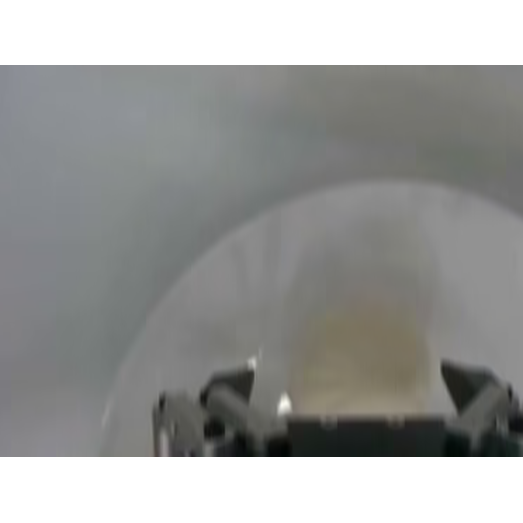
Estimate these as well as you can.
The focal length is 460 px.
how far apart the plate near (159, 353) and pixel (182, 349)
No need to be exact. 1 cm.
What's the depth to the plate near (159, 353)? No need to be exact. 24 cm.
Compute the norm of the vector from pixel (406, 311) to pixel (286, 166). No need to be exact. 10 cm.
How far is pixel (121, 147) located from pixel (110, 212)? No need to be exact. 3 cm.
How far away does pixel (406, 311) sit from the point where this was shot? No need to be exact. 25 cm.
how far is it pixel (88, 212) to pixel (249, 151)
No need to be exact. 9 cm.
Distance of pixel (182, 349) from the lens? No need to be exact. 24 cm.
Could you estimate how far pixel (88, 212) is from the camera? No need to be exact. 24 cm.
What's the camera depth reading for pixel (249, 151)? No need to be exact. 25 cm.
